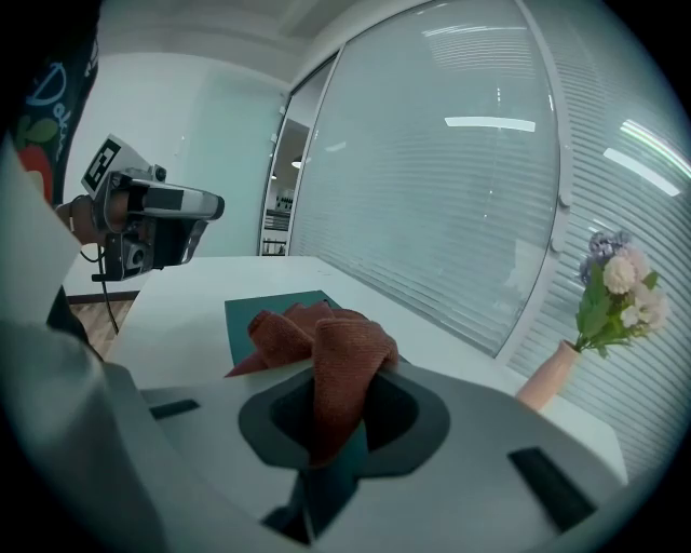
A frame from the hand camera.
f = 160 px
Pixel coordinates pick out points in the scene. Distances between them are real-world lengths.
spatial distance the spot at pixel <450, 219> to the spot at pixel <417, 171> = 17.7 cm
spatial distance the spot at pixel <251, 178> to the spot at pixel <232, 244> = 71.0 cm
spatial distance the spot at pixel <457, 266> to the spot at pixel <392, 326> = 21.4 cm
